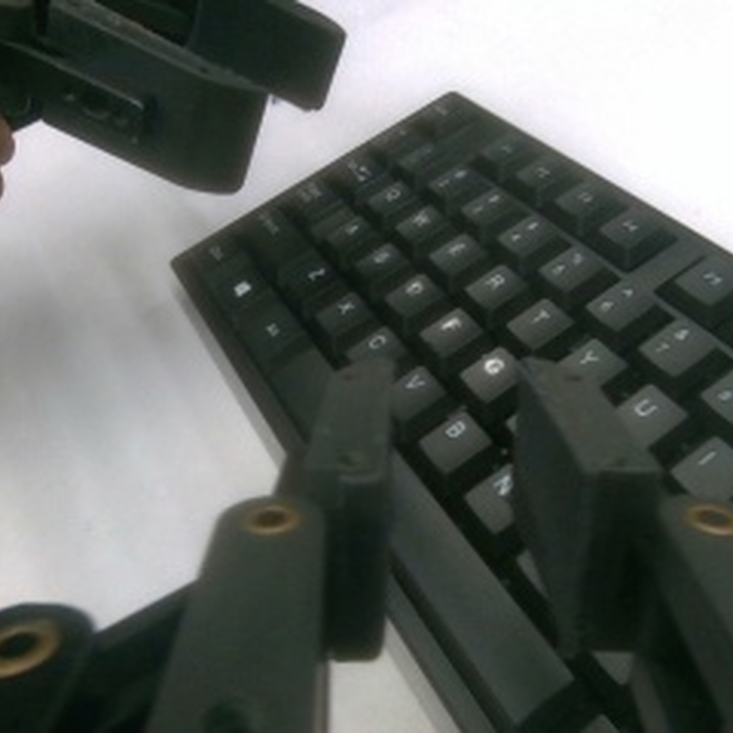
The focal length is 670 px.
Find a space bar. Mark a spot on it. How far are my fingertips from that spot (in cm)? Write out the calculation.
Where the fingertips would meet: pixel (448, 405), depth ≈ 11.2 cm
Space bar: pixel (517, 676), depth ≈ 12.7 cm
Ahead = object depth - fingertip depth = 12.7 - 11.2 = 1.5 cm
Right of the fingertips ≈ 1.5 cm
Down from the fingertips ≈ 5.3 cm
Total distance = sqrt(ahead^2 + right^2 + down^2) = sqrt(1.5^2 + 1.5^2 + 5.3^2) = 5.7 cm
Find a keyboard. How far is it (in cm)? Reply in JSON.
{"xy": [453, 258], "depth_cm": 19.8}
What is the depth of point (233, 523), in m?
0.068
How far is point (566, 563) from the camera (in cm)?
8.0
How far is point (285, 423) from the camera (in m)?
0.182
